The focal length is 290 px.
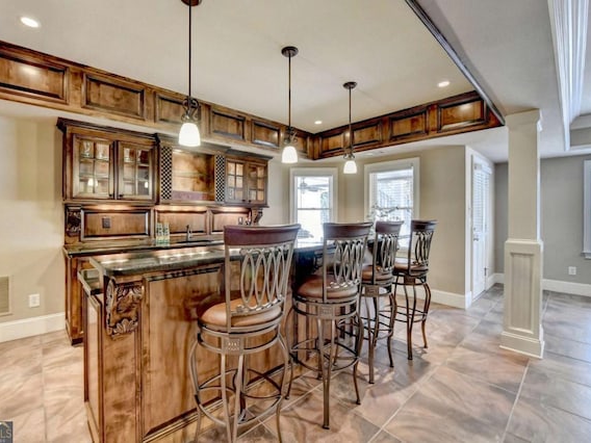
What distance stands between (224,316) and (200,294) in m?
0.35

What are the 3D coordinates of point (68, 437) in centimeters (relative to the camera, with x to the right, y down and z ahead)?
(-138, 131, 168)

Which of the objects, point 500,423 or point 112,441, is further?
point 500,423

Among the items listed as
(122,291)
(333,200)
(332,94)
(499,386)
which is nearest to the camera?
(122,291)

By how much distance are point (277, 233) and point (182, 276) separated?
669 millimetres

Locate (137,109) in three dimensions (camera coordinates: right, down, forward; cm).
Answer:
(-174, -123, 309)

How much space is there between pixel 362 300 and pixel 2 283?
12.5 feet

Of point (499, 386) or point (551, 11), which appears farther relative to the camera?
point (499, 386)

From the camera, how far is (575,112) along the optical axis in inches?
163

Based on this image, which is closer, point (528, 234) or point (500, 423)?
point (500, 423)

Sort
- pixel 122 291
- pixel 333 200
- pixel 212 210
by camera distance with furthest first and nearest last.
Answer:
pixel 333 200 → pixel 212 210 → pixel 122 291

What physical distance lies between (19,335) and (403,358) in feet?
13.0

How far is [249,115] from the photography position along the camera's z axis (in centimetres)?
418

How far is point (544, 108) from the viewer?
292cm

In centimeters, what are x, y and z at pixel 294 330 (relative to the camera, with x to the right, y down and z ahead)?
(-1, 93, 247)

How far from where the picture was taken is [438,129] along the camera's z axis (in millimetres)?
3790

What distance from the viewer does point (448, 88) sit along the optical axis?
11.2ft

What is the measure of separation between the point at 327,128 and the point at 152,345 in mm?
4285

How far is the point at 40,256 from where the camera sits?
10.0 ft

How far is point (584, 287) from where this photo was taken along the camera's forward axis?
4986 mm

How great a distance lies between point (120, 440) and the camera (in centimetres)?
148

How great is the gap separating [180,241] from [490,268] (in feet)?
17.8

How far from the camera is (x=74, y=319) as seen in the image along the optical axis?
2.85 metres
